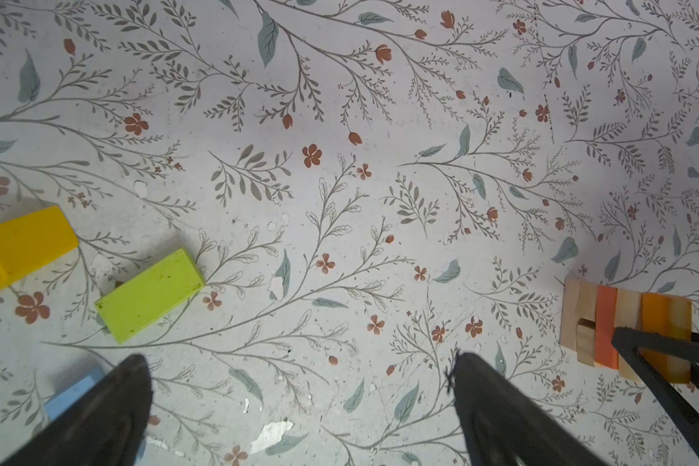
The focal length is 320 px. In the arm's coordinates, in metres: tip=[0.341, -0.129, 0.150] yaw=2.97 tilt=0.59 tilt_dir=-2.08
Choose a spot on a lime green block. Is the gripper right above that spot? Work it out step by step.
Lime green block: at (137, 304)
Where the gripper would land: (260, 281)
Error right in the picture ≈ -0.078 m
Error up in the picture ≈ -0.007 m
Picture right, in the arm's axes = (cos(yaw), sin(yaw)) = (cos(2.97), sin(2.97)) = (-0.985, 0.171)
Picture up, in the arm's axes = (-sin(yaw), cos(yaw)) = (-0.171, -0.985)
Move = error right · picture right + error up · picture up = -0.078 · (-0.985, 0.171) + (-0.007) · (-0.171, -0.985) = (0.078, -0.006) m
Target = tip + move = (0.341, -0.129) + (0.078, -0.006) = (0.419, -0.135) m
Distance to move = √(0.078² + (-0.006)²) = 0.078 m
Lined up (within 0.02 m)? 0.078 ≥ 0.02, so no
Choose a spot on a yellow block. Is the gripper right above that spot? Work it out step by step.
Yellow block: at (13, 248)
Where the gripper would land: (260, 281)
Error right in the picture ≈ -0.143 m
Error up in the picture ≈ 0.028 m
Picture right, in the arm's axes = (cos(yaw), sin(yaw)) = (cos(2.97), sin(2.97)) = (-0.985, 0.171)
Picture up, in the arm's axes = (-sin(yaw), cos(yaw)) = (-0.171, -0.985)
Move = error right · picture right + error up · picture up = -0.143 · (-0.985, 0.171) + 0.028 · (-0.171, -0.985) = (0.136, -0.052) m
Target = tip + move = (0.341, -0.129) + (0.136, -0.052) = (0.477, -0.181) m
Distance to move = √(0.136² + (-0.052)²) = 0.146 m
Lined up (within 0.02 m)? 0.146 ≥ 0.02, so no
